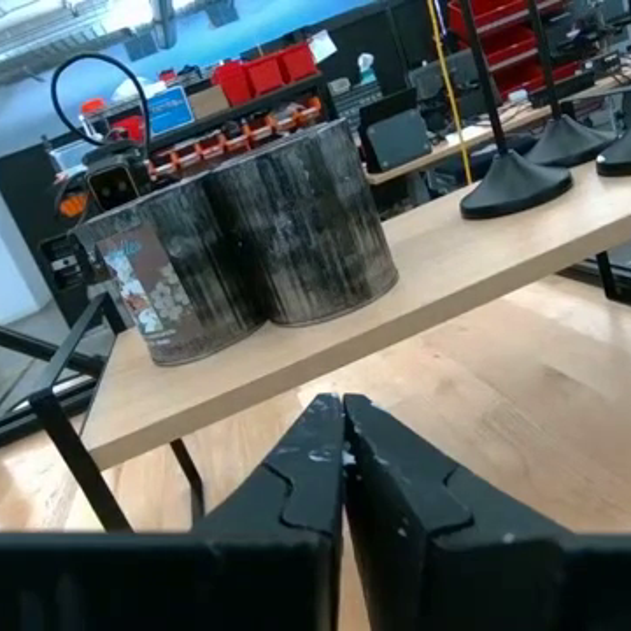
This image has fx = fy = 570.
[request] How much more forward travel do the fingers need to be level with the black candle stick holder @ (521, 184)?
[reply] 258 mm.
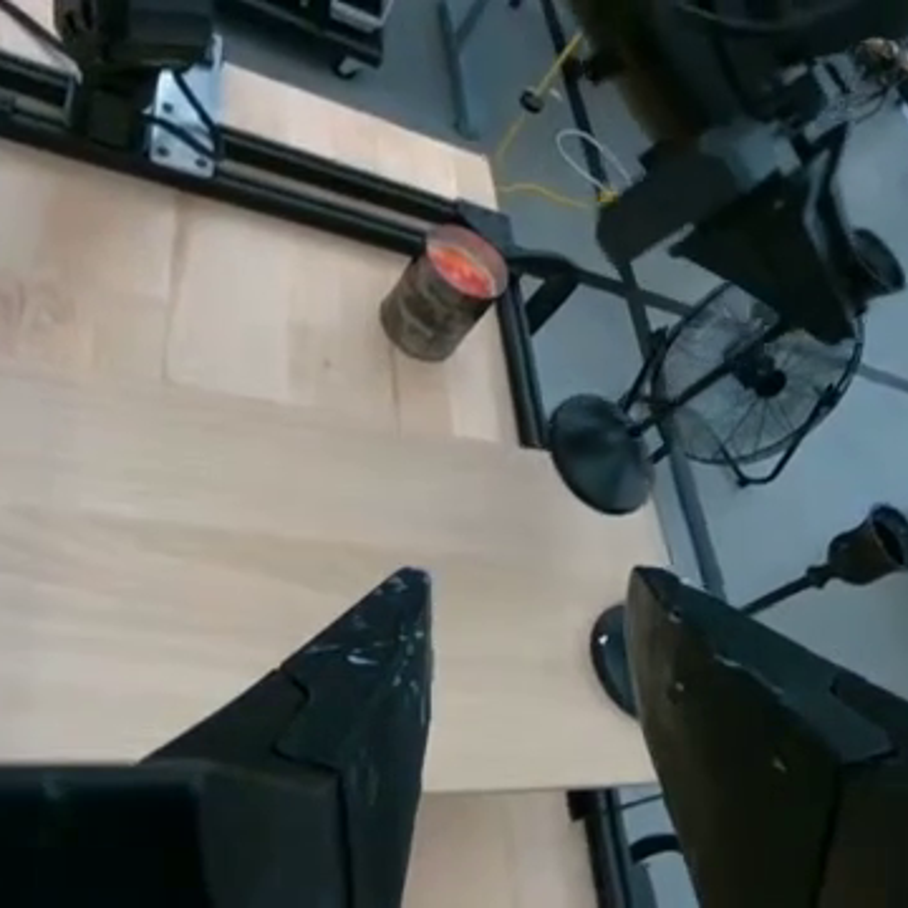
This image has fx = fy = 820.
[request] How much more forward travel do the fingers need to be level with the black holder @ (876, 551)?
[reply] 208 mm.
